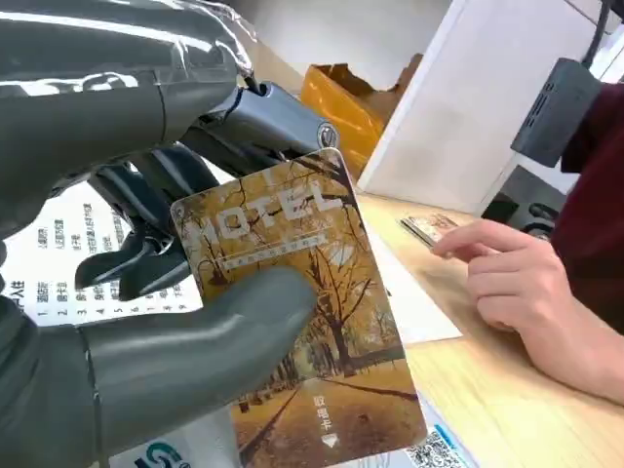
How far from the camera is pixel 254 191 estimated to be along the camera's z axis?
0.423 feet

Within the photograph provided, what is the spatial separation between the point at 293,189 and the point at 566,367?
0.258m

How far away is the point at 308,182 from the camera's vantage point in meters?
0.127

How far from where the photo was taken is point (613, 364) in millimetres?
286

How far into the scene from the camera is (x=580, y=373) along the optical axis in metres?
0.283

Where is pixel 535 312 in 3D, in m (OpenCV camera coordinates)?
(0.147, 0.052, 0.277)

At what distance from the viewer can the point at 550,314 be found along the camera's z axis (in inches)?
10.84

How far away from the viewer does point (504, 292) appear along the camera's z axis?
0.958ft

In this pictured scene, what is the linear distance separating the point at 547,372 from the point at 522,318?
46 millimetres

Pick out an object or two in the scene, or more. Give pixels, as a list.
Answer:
- hotel card [346,310]

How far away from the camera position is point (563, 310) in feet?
0.918

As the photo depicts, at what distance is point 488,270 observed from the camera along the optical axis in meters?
0.304

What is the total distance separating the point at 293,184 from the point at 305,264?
2.5 cm

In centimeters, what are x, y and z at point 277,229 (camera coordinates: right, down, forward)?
(-1.1, -0.1, 13.0)
